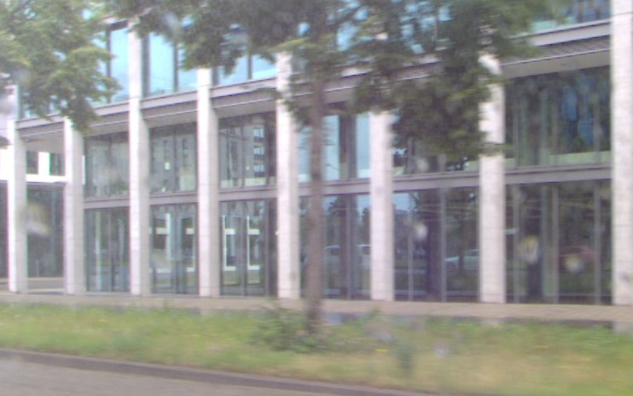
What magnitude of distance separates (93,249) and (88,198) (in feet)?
12.4

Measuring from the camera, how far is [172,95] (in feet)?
95.5

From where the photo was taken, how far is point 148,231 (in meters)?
30.0

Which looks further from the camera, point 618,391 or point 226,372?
point 226,372

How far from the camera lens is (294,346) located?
10.5 meters

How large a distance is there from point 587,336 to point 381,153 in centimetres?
1177

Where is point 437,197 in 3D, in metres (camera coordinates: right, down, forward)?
(4.29, -0.03, 25.84)

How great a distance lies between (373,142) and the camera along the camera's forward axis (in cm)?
2332

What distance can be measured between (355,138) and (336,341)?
18.4 metres

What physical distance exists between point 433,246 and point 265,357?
16.6 metres

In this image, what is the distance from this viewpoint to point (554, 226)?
2158 centimetres

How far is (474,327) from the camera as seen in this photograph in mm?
13654

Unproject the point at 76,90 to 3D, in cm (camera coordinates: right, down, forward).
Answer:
(-543, -233, 1783)

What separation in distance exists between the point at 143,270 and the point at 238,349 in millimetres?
20155

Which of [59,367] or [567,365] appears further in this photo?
[59,367]

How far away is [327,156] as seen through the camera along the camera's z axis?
36.6 feet

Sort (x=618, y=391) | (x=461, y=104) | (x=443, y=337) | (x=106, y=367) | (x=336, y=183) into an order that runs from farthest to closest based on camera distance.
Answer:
1. (x=336, y=183)
2. (x=443, y=337)
3. (x=461, y=104)
4. (x=106, y=367)
5. (x=618, y=391)

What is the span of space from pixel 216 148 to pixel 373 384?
20431 mm

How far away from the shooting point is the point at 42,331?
13670mm

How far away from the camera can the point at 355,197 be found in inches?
1117

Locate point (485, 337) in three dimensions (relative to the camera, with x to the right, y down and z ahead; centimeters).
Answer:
(288, 228, 1230)

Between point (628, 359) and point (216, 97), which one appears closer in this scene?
point (628, 359)

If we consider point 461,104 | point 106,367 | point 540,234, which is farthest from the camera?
point 540,234
